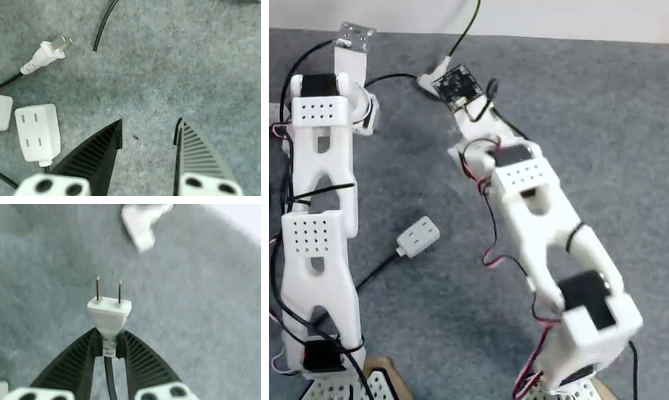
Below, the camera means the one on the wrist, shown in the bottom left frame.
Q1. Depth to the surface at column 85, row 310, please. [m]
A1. About 0.204 meters

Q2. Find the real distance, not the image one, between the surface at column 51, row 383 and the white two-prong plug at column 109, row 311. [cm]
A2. About 4.7 centimeters

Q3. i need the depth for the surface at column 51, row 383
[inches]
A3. About 3.1 inches

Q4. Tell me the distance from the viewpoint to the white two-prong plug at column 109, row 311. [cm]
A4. About 10.9 centimeters

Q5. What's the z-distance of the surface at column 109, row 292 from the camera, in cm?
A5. About 21.0 centimeters

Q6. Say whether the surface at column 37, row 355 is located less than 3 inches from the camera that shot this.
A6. No

